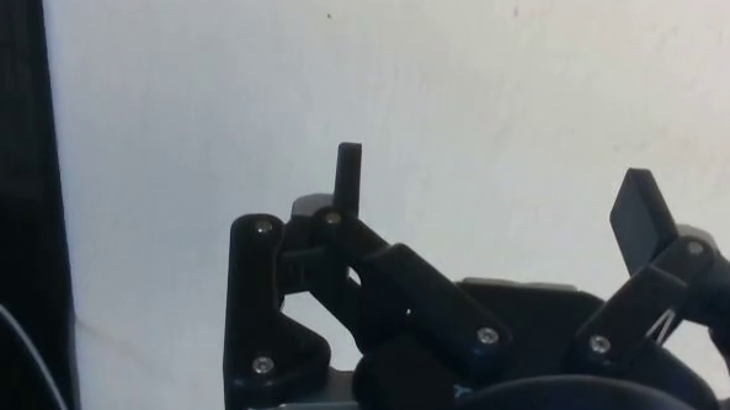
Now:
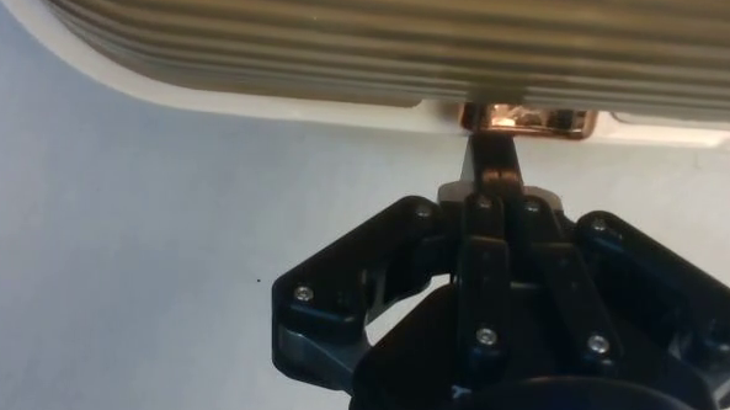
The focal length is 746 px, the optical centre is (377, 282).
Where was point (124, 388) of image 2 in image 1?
[223, 125]
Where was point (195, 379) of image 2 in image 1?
[281, 117]
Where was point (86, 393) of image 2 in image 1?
[193, 130]
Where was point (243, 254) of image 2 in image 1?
out of view
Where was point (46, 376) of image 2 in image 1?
[158, 114]
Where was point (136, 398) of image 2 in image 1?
[233, 134]
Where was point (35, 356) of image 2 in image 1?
[148, 96]
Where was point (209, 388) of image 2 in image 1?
[294, 124]
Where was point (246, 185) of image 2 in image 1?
out of view
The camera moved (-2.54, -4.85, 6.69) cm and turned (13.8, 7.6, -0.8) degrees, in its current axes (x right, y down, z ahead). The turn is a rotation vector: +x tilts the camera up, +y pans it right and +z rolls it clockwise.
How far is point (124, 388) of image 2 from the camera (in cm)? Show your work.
In image 1: (223, 125)
Lens distortion: small
With the camera's turn undone = (223, 125) rotated by (-13.8, -7.6, 0.8) degrees = (121, 302)
Shift in y = 302 - 388 = -86 px
Pixels from centre = 302 - 282 = 20 px
Depth = (focal length · move down - pixels from centre · move ahead) / shift = (746 · (-4.85) - 20 · 6.69) / (-86) = (-3618.1 - 133.8) / (-86) = -3751.9 / (-86) = 43.6 cm
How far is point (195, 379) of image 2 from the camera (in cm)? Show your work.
In image 1: (281, 117)
Lens distortion: small
With the camera's turn undone = (281, 117) rotated by (-13.8, -7.6, 0.8) degrees = (182, 296)
Shift in y = 296 - 379 = -83 px
Pixels from centre = 296 - 282 = 14 px
Depth = (focal length · move down - pixels from centre · move ahead) / shift = (746 · (-4.85) - 14 · 6.69) / (-83) = (-3618.1 - 93.66) / (-83) = -3711.76 / (-83) = 44.7 cm
